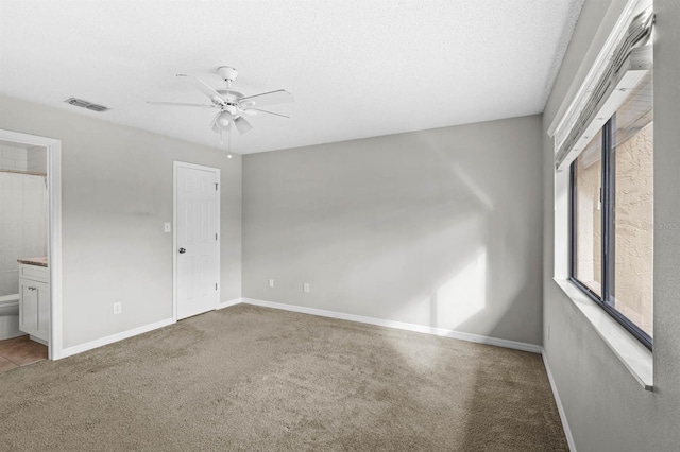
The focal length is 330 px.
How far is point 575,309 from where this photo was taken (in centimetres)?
188

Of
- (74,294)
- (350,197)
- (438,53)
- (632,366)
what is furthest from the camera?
(350,197)

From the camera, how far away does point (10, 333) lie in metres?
3.76

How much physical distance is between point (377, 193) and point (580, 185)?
7.41ft

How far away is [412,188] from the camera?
400 cm

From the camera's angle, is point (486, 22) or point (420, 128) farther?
point (420, 128)

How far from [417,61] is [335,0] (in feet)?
2.67

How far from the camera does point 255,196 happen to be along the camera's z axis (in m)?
5.25

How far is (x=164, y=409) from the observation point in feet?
7.75

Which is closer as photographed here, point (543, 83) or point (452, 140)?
point (543, 83)

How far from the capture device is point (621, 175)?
59.7 inches

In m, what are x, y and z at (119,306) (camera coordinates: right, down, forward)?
(-2.47, 0.90, 3.73)

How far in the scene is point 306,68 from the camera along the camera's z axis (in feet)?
7.86

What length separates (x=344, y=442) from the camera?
79.3 inches

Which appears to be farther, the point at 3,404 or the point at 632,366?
the point at 3,404

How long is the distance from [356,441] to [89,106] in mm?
3656

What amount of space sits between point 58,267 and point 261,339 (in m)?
2.10

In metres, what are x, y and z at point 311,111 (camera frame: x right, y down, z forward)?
(-0.28, -1.14, 3.34)

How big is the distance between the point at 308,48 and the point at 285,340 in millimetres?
2922

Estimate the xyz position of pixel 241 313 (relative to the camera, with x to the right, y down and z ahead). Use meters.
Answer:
(-1.40, 1.25, 4.74)

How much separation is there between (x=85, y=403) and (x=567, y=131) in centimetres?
375

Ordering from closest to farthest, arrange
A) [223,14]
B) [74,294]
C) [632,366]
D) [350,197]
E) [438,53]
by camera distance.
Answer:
[632,366]
[223,14]
[438,53]
[74,294]
[350,197]

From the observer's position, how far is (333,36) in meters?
1.99
